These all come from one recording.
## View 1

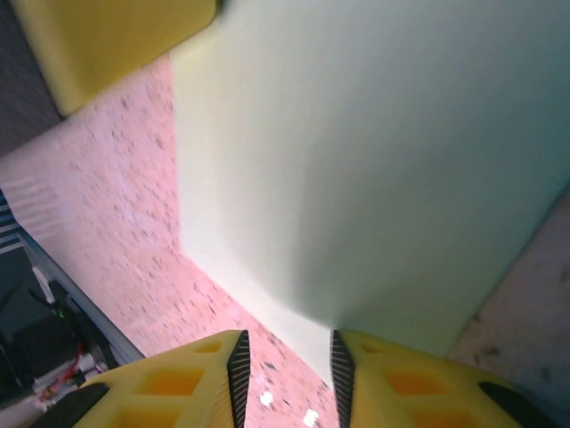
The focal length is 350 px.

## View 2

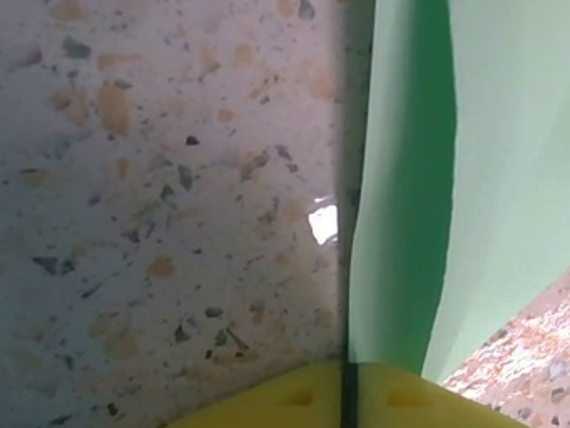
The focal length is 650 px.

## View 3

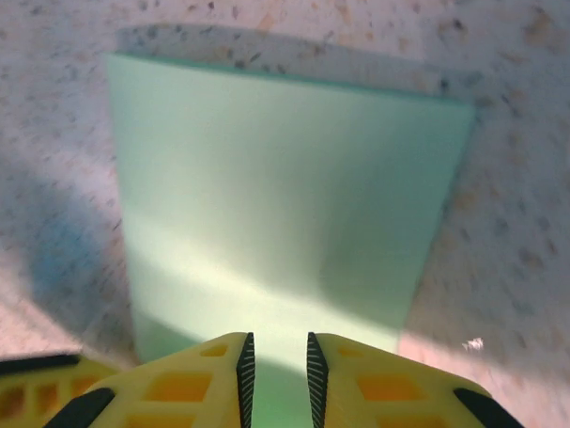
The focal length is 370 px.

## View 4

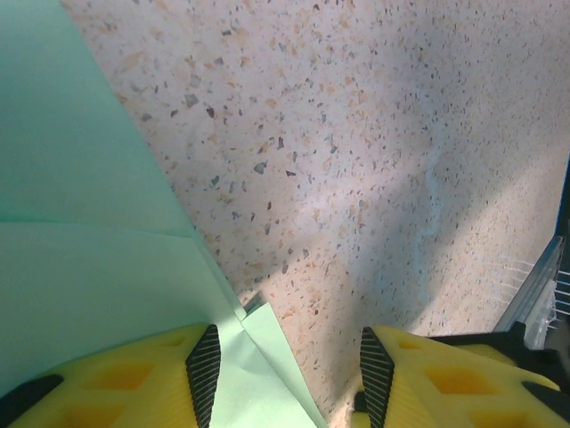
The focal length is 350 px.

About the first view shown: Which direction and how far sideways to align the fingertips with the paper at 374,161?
Right: 15 mm.
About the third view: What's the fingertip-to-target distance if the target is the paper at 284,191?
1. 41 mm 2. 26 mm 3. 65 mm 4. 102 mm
1. 41 mm
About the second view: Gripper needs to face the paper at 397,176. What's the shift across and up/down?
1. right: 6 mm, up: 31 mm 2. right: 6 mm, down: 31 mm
1. right: 6 mm, up: 31 mm
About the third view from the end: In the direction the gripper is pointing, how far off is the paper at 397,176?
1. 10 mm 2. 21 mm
1. 10 mm
